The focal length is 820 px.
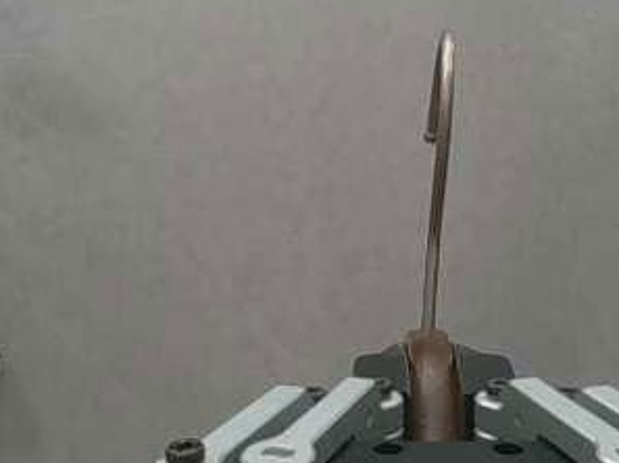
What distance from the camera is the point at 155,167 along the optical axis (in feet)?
5.193

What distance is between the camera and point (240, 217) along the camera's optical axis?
5.123 ft

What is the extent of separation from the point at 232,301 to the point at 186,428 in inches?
9.53

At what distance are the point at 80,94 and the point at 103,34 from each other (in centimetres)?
12.7

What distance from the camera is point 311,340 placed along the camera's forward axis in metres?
1.530

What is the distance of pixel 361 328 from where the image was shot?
1.526 m

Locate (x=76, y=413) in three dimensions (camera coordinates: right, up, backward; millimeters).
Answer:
(-419, -329, -1548)

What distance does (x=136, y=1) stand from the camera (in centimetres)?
161.7

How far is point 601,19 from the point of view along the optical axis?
1546 millimetres

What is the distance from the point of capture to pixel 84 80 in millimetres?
1609

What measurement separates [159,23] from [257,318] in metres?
0.603

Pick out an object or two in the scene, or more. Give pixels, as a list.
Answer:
- metal hook [440, 178]
- wooden hanger [436, 397]

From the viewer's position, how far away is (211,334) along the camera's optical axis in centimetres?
154.4

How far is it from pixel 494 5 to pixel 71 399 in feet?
3.585

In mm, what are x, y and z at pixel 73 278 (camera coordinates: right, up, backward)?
(-434, -85, -1573)
